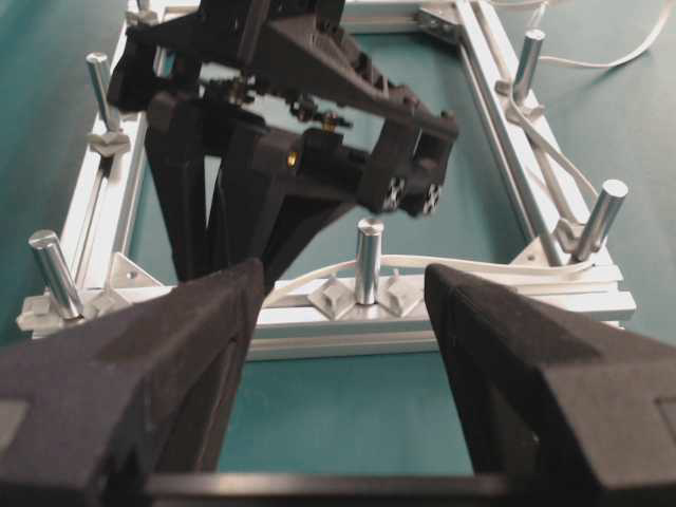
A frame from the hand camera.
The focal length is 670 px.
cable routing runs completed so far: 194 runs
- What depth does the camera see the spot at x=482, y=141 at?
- The camera is 0.477 meters from the spot at x=482, y=141.
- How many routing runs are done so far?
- 194 runs have been completed so far.
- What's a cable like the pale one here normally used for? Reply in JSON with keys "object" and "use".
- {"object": "cable", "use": "carrying electrical power or signals"}
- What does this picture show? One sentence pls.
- It shows a wrist-camera view of a metal frame with upright pins and a pale cable, with black robot parts above it and gripper fingers in front.
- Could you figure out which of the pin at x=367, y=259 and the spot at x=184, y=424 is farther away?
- The pin at x=367, y=259 is further.
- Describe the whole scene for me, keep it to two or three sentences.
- A rectangular frame of silvery metal rails lies on a green surface, with upright metal pins fixed along it and a pale cable draped over it. A black robot gripper or arm reaches in over the frame from the top. Two dark, blurry gripper fingers fill the lower part of the view.
